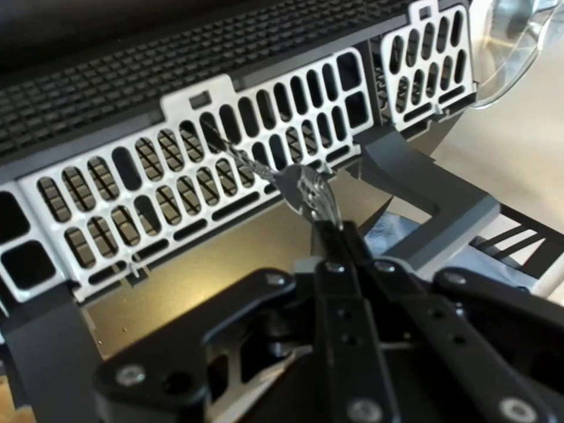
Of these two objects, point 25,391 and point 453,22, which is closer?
point 25,391

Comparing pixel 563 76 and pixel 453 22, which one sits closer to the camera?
pixel 453 22

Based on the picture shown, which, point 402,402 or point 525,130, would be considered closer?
point 402,402

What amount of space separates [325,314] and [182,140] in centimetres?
15.1

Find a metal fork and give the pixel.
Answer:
(288, 175)

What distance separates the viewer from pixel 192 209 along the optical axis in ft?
0.769

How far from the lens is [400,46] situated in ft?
0.898

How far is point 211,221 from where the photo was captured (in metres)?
0.235

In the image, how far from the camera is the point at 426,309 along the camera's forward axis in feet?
0.329

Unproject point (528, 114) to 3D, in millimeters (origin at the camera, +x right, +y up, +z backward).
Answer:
(595, 236, -1074)

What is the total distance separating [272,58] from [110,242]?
5.16 inches

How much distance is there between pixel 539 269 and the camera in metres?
1.200

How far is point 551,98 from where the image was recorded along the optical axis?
1.002 m

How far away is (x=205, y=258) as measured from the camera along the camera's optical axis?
18.83 inches

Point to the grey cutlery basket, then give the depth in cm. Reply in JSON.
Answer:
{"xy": [29, 167], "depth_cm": 18.5}

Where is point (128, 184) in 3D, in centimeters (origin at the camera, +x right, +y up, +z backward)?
(-7.7, 1.4, -21.4)

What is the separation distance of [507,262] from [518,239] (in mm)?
69

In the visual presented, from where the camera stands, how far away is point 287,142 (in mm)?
257

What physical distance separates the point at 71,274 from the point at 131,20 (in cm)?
19.2
